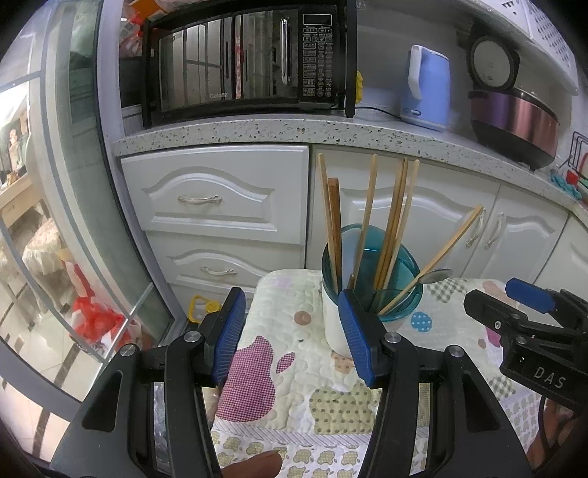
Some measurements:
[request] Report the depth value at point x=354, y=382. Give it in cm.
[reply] 24.1cm
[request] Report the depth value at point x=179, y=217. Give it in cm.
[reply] 49.1cm
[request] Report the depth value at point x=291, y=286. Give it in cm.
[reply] 38.0cm
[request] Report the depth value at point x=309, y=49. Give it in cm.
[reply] 32.9cm
